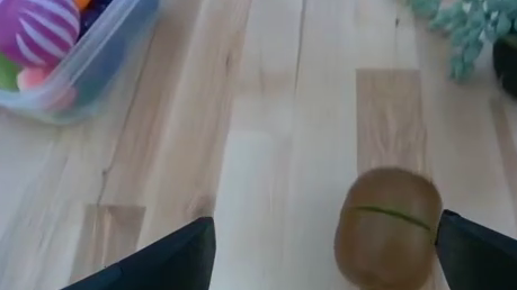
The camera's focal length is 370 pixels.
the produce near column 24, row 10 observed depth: 19.0 cm.
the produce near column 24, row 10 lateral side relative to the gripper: Left.
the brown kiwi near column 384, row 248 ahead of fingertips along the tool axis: 4.5 cm.
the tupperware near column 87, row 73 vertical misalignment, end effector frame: 3.3 cm up.
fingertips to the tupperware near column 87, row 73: 21.0 cm.
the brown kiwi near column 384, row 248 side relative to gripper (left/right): Right.
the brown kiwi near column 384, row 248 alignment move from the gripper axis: 3.2 cm to the right and 3.4 cm down.
